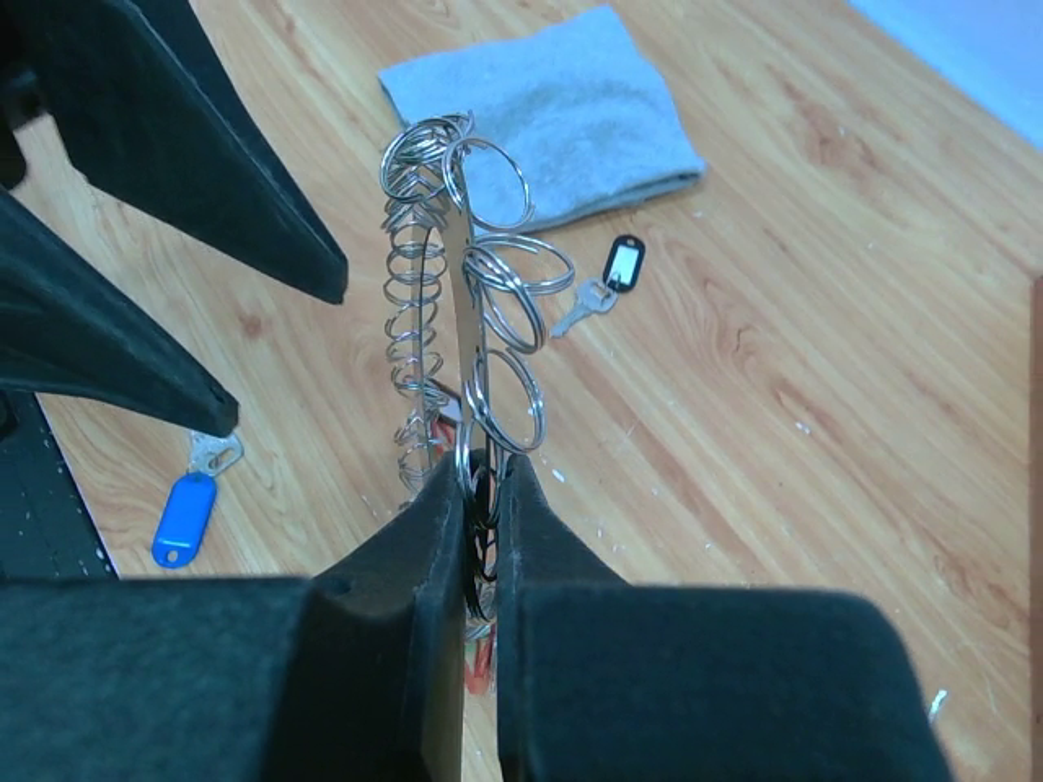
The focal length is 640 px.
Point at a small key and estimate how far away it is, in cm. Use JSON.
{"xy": [595, 297], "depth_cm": 40.2}
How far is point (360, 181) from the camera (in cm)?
42.6
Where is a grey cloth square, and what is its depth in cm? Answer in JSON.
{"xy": [571, 98], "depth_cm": 42.7}
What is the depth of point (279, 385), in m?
0.36
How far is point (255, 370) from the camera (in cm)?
35.9
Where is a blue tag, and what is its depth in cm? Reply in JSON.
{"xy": [189, 504], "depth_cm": 31.8}
